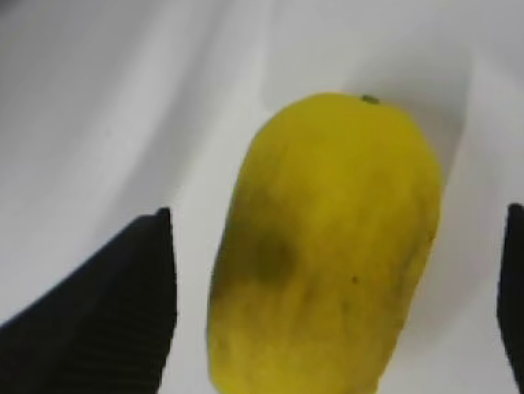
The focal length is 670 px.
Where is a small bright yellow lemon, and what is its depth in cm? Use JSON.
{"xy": [324, 258], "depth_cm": 11.2}
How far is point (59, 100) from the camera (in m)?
0.185
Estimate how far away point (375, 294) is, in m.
0.114
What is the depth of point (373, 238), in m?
0.114
